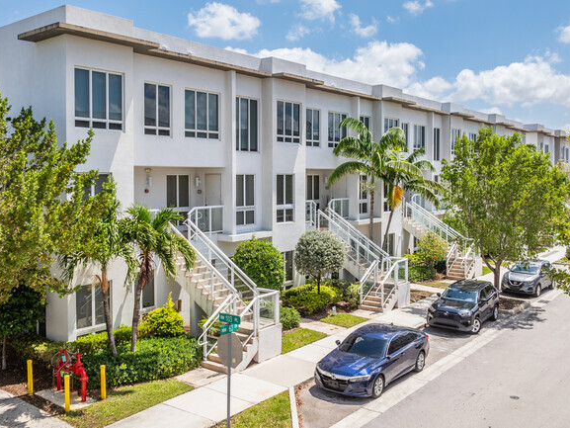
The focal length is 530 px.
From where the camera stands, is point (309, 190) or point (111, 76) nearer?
point (111, 76)

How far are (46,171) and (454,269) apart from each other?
2258cm

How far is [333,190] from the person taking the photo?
27.7 meters

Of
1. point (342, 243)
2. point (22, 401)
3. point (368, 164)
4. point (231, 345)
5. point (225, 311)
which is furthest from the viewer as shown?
point (368, 164)

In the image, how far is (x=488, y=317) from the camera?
2010 centimetres

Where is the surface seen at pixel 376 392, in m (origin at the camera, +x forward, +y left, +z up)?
(12.91, -2.24, -4.36)

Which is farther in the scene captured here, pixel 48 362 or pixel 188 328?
pixel 188 328

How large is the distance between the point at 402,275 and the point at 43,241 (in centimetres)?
1587

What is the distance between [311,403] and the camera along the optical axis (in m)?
12.6

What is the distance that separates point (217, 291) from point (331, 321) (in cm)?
493

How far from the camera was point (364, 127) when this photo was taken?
988 inches

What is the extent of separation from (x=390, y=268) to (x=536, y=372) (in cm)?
829

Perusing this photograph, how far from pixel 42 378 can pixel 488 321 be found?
15632 millimetres

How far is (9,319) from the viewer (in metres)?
14.3

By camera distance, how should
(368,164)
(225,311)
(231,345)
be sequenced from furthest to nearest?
(368,164), (225,311), (231,345)

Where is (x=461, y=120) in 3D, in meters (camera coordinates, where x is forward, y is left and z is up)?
(37.62, -12.61, 6.69)

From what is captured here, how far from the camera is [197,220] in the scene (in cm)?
1922

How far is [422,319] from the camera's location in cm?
2011

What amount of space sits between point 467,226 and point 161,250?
1375 centimetres

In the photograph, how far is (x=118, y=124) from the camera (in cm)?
1624

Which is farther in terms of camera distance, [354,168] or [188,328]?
[354,168]

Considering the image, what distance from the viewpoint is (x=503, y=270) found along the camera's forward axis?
30.4 m

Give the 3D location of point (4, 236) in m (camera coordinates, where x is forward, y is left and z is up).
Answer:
(10.77, 5.65, -0.46)
